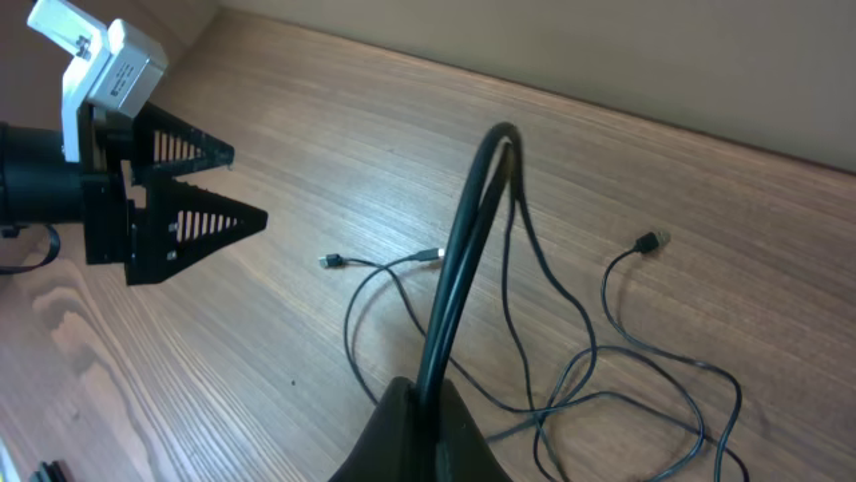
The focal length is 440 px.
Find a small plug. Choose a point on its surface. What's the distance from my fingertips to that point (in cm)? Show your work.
Where the fingertips would meet: at (422, 399), depth ≈ 9.5 cm
Small plug: at (652, 241), depth ≈ 40.6 cm
Forward = object depth - fingertip depth = 40.6 - 9.5 = 31.1 cm
Right of the fingertips ≈ 21.5 cm
Down from the fingertips ≈ -3.3 cm
Total distance = sqrt(forward^2 + right^2 + down^2) = sqrt(31.1^2 + 21.5^2 + (-3.3)^2) = 38.0 cm
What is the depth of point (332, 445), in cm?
45.2
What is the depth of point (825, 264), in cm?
35.7
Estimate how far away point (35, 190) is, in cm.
23.5
